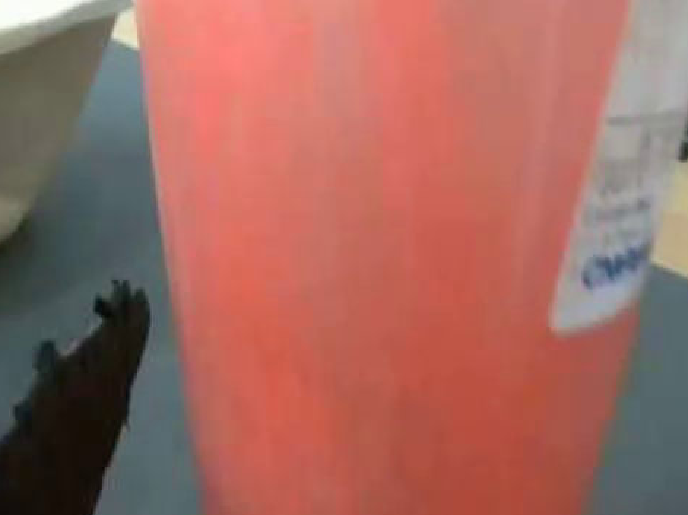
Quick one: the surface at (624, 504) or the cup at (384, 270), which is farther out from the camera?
The surface at (624, 504).
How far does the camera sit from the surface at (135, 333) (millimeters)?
121 mm.
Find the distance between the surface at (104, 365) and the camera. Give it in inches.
4.3 in.
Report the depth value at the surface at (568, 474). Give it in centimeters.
8.7 cm.
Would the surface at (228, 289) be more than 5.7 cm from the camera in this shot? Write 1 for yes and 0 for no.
1
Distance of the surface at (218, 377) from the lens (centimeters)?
8.6 cm.
